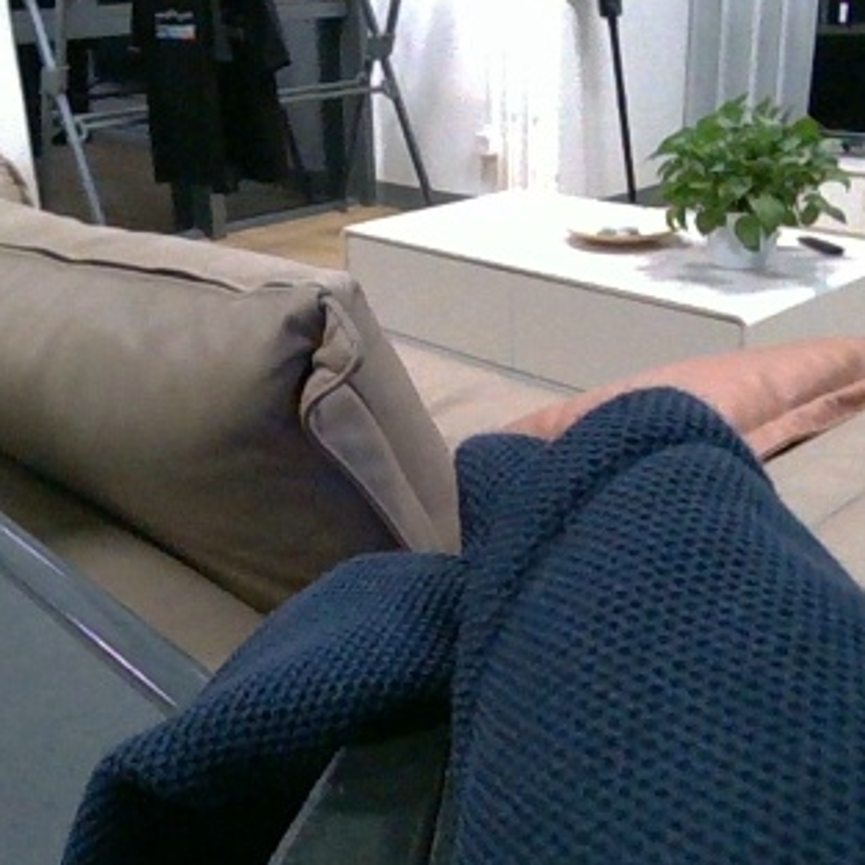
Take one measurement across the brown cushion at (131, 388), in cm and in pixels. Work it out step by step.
Actual span ≈ 18.4 cm
Edge pixels: (104, 507), (166, 238)
Apparent span = √((166 - 104)² + (507 - 238)²) = 276 px
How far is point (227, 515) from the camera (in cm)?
66.1
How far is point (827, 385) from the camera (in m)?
1.076
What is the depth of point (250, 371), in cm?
59.9
